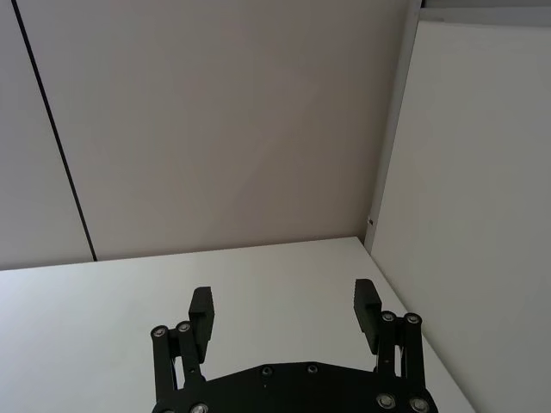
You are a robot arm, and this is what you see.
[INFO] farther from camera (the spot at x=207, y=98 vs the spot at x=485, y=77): The spot at x=207, y=98.
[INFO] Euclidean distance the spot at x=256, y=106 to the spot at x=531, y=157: 30.2 centimetres.
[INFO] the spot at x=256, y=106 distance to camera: 44.4 centimetres.
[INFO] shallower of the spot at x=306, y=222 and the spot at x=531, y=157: The spot at x=531, y=157.
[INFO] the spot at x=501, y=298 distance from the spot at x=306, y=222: 30.0 centimetres.
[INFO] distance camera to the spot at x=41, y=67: 37.8 centimetres.
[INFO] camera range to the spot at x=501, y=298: 30.4 centimetres.
